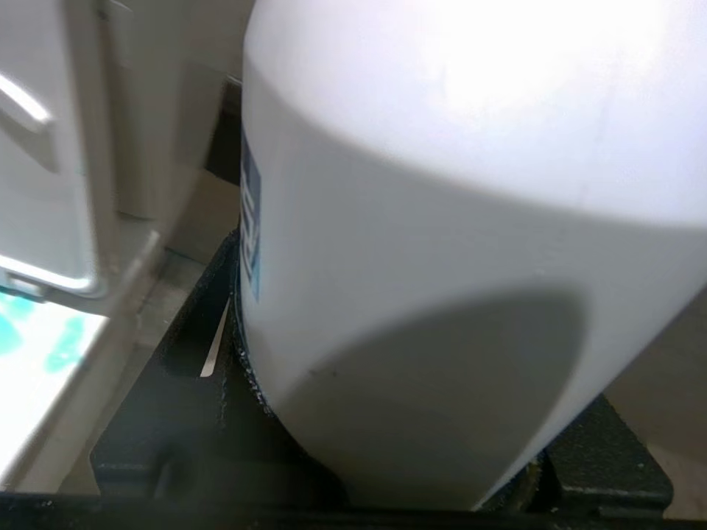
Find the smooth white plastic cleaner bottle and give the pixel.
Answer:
(470, 244)

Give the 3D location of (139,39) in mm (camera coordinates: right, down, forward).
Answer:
(-120, -127, 253)

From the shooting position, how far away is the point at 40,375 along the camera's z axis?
321mm

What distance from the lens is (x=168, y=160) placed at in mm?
373

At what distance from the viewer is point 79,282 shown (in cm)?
31.9

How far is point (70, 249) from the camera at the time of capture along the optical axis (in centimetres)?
29.7

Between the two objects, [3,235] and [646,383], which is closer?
[3,235]

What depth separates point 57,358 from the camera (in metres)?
0.331

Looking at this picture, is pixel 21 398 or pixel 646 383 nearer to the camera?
pixel 21 398

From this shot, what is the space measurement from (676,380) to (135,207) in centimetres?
91.7

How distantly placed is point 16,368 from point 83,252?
0.107 meters

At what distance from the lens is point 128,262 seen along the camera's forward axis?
1.242 ft

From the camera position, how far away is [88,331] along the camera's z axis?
34.8 cm

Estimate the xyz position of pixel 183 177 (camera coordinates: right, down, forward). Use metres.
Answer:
(-0.169, -0.087, 0.452)

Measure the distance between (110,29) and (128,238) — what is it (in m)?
0.195

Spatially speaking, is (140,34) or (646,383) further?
(646,383)

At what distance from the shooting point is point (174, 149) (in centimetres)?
38.0

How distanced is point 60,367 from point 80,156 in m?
0.175
